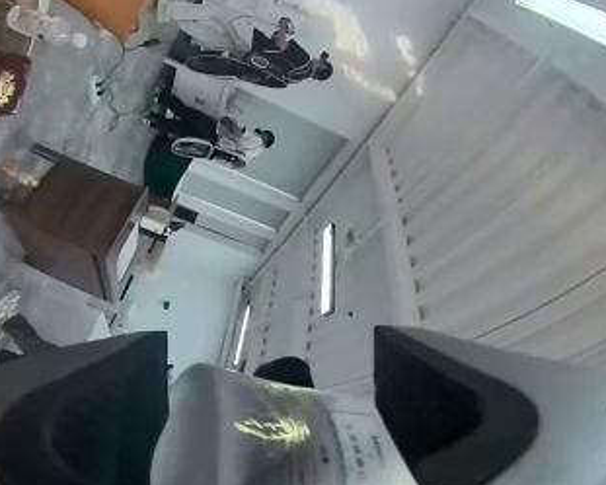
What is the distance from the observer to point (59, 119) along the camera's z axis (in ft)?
4.722

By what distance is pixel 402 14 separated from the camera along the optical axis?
267.9cm

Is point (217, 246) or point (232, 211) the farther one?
point (217, 246)

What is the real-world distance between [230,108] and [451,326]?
3.713 metres

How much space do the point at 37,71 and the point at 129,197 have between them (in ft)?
2.904

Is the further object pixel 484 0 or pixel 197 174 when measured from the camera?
pixel 197 174

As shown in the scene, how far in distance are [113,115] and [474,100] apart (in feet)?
11.481

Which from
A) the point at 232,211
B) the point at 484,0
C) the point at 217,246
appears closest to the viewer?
the point at 484,0

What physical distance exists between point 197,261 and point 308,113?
4.530 metres

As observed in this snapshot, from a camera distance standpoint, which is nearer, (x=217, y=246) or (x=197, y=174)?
(x=197, y=174)

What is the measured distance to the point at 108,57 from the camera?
1617mm

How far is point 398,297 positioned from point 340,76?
272.2cm

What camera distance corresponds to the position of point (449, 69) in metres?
2.952

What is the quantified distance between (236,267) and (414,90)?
537.8 centimetres

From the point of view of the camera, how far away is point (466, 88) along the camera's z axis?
102.95 inches

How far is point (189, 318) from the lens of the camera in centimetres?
617.5

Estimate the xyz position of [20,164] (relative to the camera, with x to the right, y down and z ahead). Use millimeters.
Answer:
(-1661, -389, 1249)

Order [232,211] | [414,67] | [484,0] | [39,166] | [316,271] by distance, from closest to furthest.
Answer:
[39,166] → [484,0] → [414,67] → [316,271] → [232,211]

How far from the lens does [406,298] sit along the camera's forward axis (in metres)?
2.506

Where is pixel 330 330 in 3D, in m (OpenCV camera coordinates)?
(0.343, 1.095, 3.695)

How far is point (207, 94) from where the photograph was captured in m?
3.119

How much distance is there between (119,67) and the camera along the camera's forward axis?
1868mm

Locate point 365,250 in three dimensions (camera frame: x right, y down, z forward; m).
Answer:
(0.749, 0.102, 3.563)
